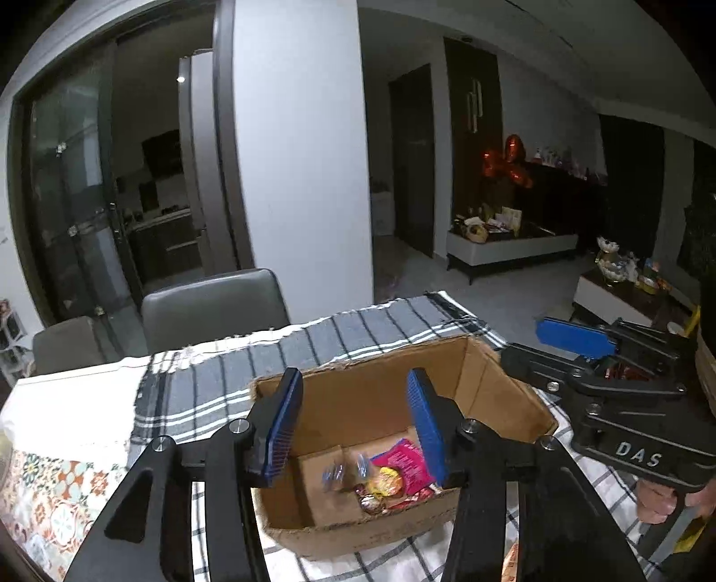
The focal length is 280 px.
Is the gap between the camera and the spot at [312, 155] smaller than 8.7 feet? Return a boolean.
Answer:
True
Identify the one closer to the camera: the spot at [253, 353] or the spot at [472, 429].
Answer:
The spot at [472, 429].
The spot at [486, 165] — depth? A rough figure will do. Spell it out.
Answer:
Seven feet.
